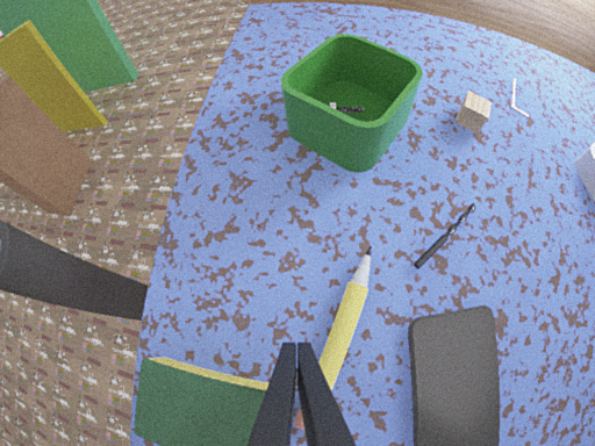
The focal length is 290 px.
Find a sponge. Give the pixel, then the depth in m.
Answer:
(194, 404), 0.159 m

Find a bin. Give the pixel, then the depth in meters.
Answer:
[350, 84], 0.289 meters

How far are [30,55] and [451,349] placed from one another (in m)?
1.580

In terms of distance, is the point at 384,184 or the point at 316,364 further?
the point at 384,184

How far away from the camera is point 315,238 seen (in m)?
0.231

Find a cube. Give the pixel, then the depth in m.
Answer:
(473, 112), 0.241 m

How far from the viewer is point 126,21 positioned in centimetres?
172.3

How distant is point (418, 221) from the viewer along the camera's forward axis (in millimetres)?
230

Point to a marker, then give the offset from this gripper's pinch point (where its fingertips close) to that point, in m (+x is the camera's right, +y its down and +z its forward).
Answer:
(343,326), offset (0.032, -0.009, 0.028)

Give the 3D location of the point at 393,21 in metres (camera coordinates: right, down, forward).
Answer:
(0.141, -0.297, 0.344)

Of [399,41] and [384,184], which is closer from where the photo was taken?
[384,184]

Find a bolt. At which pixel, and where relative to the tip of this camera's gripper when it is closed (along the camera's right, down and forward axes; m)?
(346, 109), offset (0.048, -0.189, 0.102)

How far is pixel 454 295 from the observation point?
0.205m

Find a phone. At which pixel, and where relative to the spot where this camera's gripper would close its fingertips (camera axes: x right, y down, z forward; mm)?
[454, 379], offset (118, 36, 12)

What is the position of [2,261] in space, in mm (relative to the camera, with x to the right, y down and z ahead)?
(-357, 47, 223)

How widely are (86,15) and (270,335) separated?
159.9 cm

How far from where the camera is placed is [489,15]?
35.0 cm

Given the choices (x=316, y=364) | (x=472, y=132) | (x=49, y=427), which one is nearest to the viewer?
(x=316, y=364)

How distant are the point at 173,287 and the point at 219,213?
74 millimetres

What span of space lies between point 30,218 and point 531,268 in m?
1.815

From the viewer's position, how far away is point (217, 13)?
61.10 inches

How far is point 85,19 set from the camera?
2.945ft

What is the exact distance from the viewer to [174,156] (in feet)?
3.632
